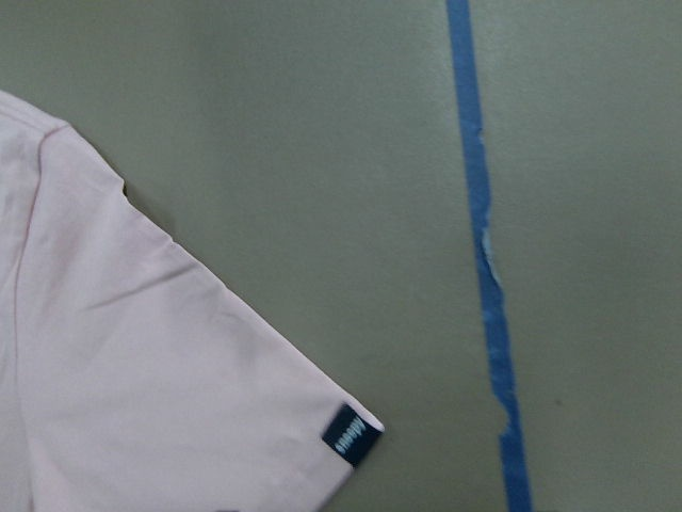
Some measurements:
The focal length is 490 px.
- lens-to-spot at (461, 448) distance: 21.2 cm
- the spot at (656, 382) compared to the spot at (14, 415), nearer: the spot at (656, 382)
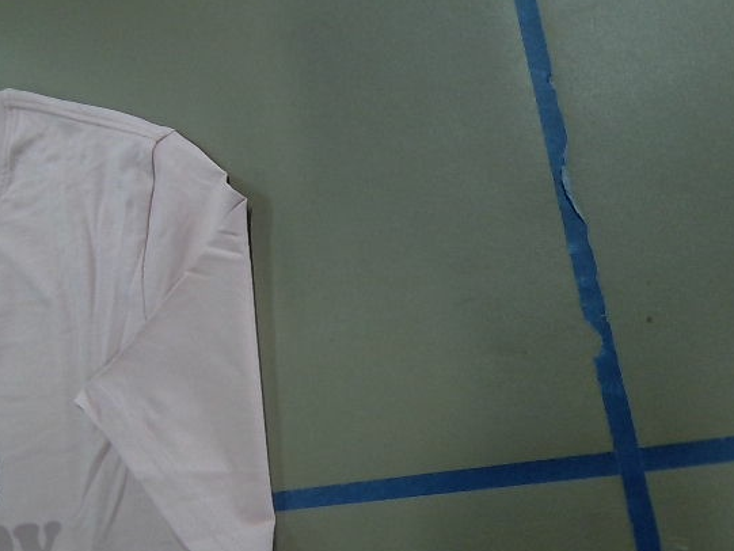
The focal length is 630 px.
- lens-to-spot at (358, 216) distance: 32.1 cm
